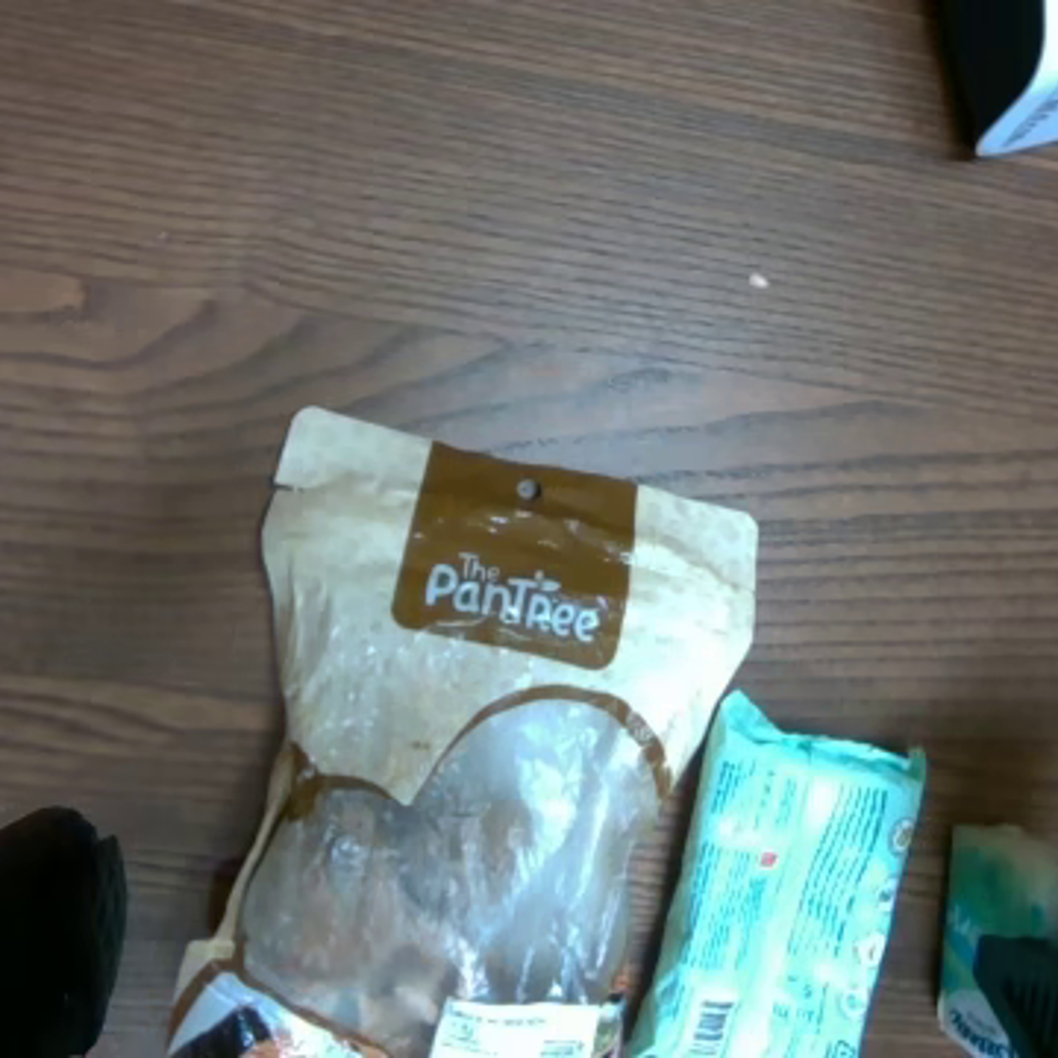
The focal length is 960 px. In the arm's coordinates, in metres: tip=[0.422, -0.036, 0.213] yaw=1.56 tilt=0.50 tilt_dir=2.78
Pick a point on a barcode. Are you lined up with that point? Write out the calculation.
Barcode: pixel (715, 1012)
Spot straight below the gripper: (442, 652)
Offset right in the image ≈ 0.088 m
Offset up in the image ≈ -0.117 m
Image right, in the arm's axes = (cos(yaw), sin(yaw)) = (cos(1.56), sin(1.56)) = (0.011, 1.000)
Image up, in the arm's axes = (-sin(yaw), cos(yaw)) = (-1.000, 0.011)
Move = offset right · image right + offset up · image up = 0.088 · (0.011, 1.000) + (-0.117) · (-1.000, 0.011) = (0.118, 0.087) m
Target = tip + move = (0.422, -0.036) + (0.118, 0.087) = (0.540, 0.051) m
Distance to move = √(0.118² + 0.087²) = 0.147 m
Lined up (within 0.02 m)? 0.147 ≥ 0.02, so no
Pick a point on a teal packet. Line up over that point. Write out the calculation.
Teal packet: pixel (806, 809)
Spot straight below the gripper: (442, 652)
Offset right in the image ≈ 0.116 m
Offset up in the image ≈ -0.052 m
Image right, in the arm's axes = (cos(yaw), sin(yaw)) = (cos(1.56), sin(1.56)) = (0.011, 1.000)
Image up, in the arm's axes = (-sin(yaw), cos(yaw)) = (-1.000, 0.011)
Move = offset right · image right + offset up · image up = 0.116 · (0.011, 1.000) + (-0.052) · (-1.000, 0.011) = (0.053, 0.115) m
Target = tip + move = (0.422, -0.036) + (0.053, 0.115) = (0.475, 0.079) m
Distance to move = √(0.053² + 0.115²) = 0.127 m
Lined up before moving (within 0.02 m)? 0.127 ≥ 0.02, so no
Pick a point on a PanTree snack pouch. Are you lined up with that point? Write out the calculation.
PanTree snack pouch: pixel (518, 601)
Spot straight below the gripper: (442, 652)
Offset right in the image ≈ 0.023 m
Offset up in the image ≈ 0.015 m
Image right, in the arm's axes = (cos(yaw), sin(yaw)) = (cos(1.56), sin(1.56)) = (0.011, 1.000)
Image up, in the arm's axes = (-sin(yaw), cos(yaw)) = (-1.000, 0.011)
Move = offset right · image right + offset up · image up = 0.023 · (0.011, 1.000) + 0.015 · (-1.000, 0.011) = (-0.015, 0.023) m
Target = tip + move = (0.422, -0.036) + (-0.015, 0.023) = (0.407, -0.013) m
Distance to move = √((-0.015)² + 0.023²) = 0.027 m
Lined up (within 0.02 m)? 0.027 ≥ 0.02, so no
